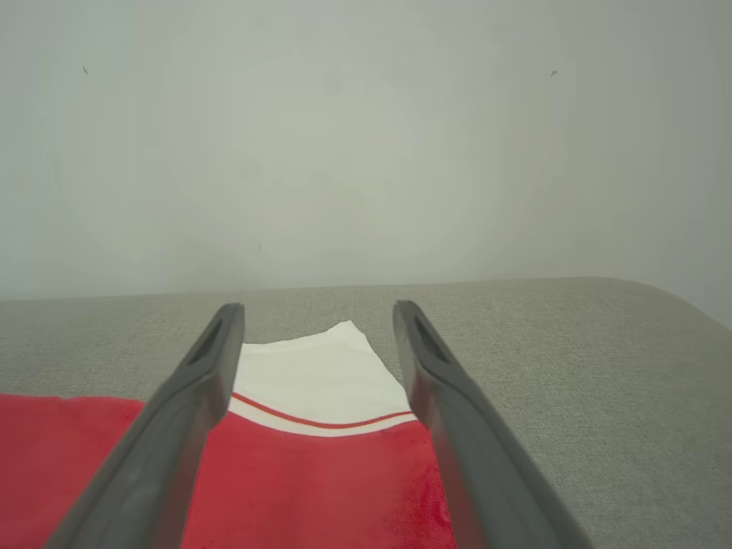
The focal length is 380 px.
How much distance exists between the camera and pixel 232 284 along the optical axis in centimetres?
56.9

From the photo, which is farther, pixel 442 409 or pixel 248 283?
pixel 248 283

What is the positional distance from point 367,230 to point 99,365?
1.221 ft

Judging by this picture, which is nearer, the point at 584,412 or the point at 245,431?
the point at 245,431

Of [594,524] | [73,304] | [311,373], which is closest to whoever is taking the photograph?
[594,524]

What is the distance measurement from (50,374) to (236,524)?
0.21 meters

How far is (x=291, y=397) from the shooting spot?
0.788ft

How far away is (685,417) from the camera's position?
0.24 metres

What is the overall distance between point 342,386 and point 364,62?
1.296 ft

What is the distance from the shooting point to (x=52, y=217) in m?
0.52

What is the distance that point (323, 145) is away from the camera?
50.0 cm

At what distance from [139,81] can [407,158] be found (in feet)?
1.16

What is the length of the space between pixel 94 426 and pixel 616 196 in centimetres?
63.5

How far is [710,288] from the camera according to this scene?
59.6 centimetres

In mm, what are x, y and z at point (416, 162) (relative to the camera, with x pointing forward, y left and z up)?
(513, -66, 147)

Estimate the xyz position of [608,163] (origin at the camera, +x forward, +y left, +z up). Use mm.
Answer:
(522, -317, 144)

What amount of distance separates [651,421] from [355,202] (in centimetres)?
40.0

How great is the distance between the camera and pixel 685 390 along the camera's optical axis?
0.26 metres

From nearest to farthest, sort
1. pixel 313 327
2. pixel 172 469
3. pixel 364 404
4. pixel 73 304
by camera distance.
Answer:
pixel 172 469
pixel 364 404
pixel 313 327
pixel 73 304

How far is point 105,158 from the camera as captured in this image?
19.43 inches

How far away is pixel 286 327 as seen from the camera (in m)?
0.32

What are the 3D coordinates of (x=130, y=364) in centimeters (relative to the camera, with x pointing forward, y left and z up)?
(27.1, 18.3, -7.0)

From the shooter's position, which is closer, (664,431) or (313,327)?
(664,431)
